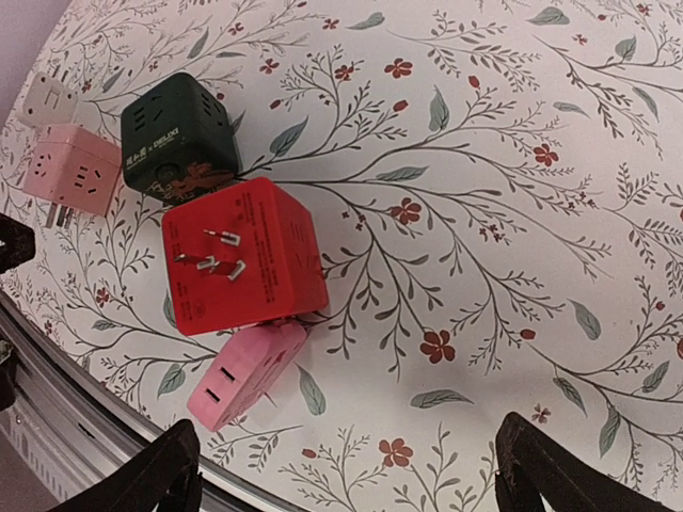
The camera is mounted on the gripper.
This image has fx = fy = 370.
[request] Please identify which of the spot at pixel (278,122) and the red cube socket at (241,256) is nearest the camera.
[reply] It looks like the red cube socket at (241,256) is nearer.
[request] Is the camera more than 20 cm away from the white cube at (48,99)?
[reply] Yes.
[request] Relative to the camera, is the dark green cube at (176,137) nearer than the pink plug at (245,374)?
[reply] No.
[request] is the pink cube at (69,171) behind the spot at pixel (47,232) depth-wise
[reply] No.
